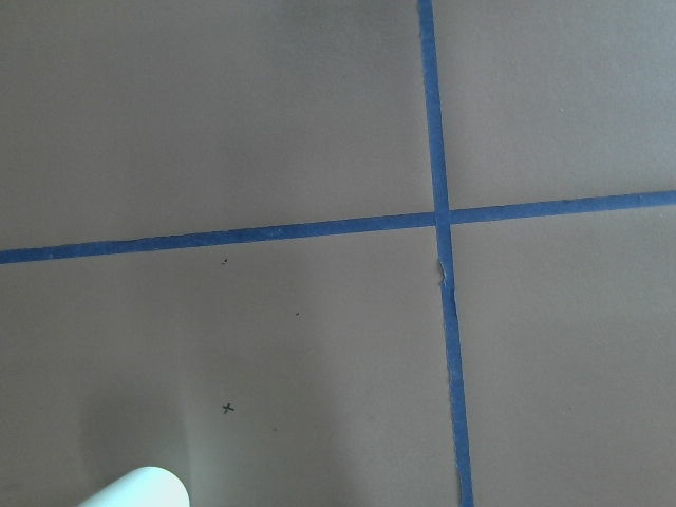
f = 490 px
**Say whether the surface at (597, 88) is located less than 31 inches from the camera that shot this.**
Yes

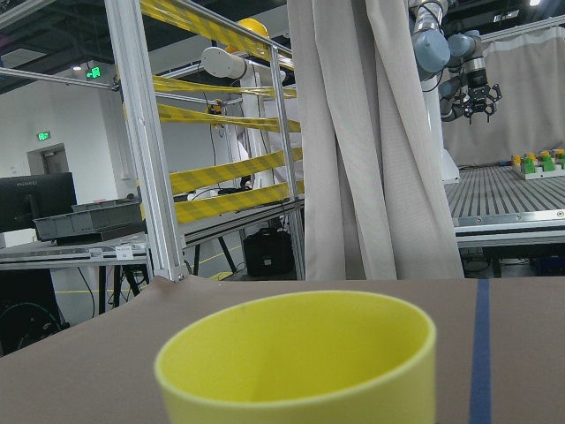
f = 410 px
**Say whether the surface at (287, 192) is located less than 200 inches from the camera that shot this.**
Yes

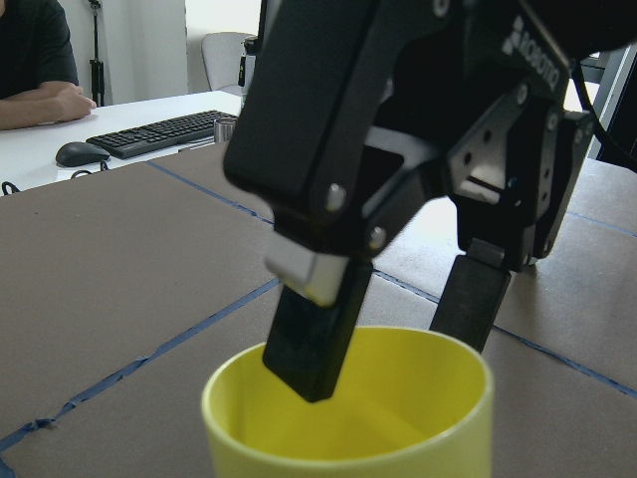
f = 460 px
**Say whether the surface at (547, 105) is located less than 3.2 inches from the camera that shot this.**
No

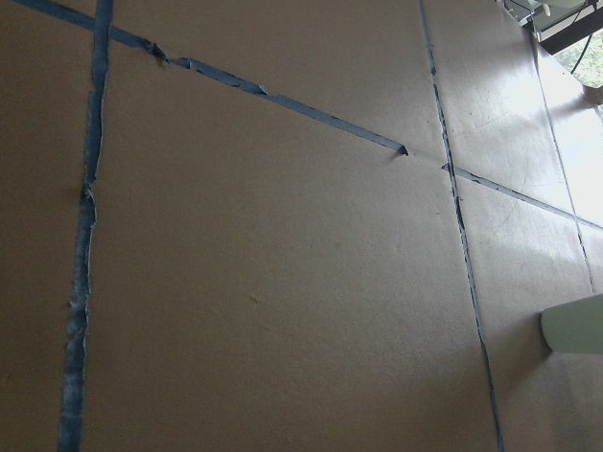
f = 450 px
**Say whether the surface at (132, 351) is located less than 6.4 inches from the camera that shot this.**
No

